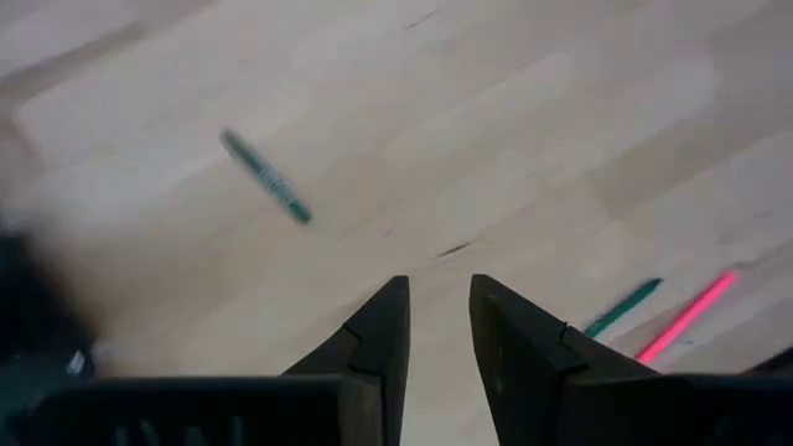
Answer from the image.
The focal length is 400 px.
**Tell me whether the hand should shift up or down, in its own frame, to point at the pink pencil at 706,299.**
down

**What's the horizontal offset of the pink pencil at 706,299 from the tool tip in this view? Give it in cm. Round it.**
25 centimetres right

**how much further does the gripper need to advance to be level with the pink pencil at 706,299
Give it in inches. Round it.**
approximately 8 inches

